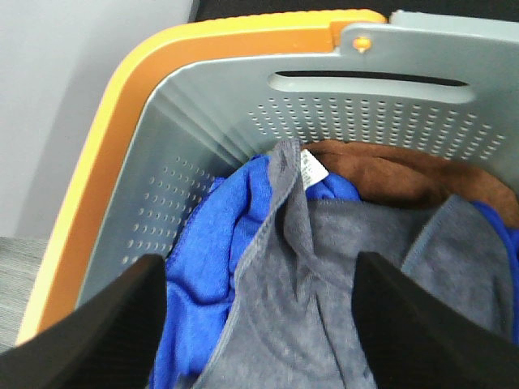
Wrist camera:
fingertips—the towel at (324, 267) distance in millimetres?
131
